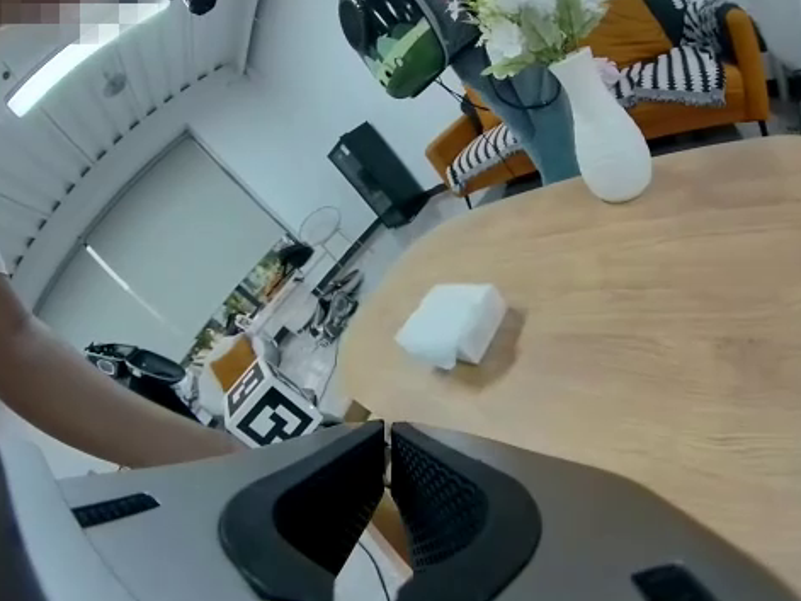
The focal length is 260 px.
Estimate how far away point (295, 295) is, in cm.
239.3
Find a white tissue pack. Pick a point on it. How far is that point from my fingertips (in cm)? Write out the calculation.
Where the fingertips would meet: at (374, 418), depth ≈ 10.7 cm
White tissue pack: at (451, 322), depth ≈ 27.5 cm
Ahead = object depth - fingertip depth = 27.5 - 10.7 = 16.8 cm
Right of the fingertips ≈ 7.4 cm
Down from the fingertips ≈ -2.6 cm
Total distance = sqrt(ahead^2 + right^2 + down^2) = sqrt(16.8^2 + 7.4^2 + (-2.6)^2) = 18.5 cm
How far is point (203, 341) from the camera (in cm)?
248.6
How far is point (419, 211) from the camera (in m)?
2.522
